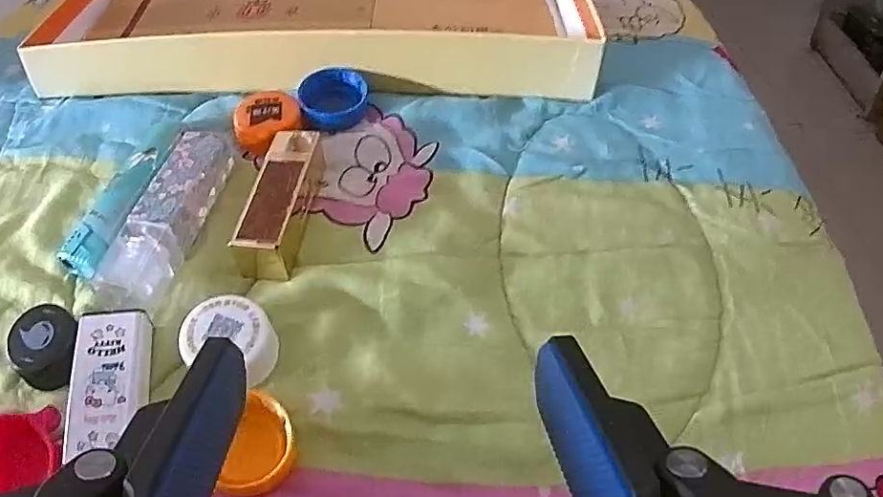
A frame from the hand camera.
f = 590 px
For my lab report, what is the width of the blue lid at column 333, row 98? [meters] Around 0.031 m.
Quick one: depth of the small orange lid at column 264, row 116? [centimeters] Around 24.5 cm.
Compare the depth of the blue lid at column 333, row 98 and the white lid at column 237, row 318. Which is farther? The blue lid.
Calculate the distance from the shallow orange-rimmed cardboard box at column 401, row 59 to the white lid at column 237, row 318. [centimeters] Around 14.0 cm.
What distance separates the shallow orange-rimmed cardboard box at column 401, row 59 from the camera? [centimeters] Around 25.9 cm.
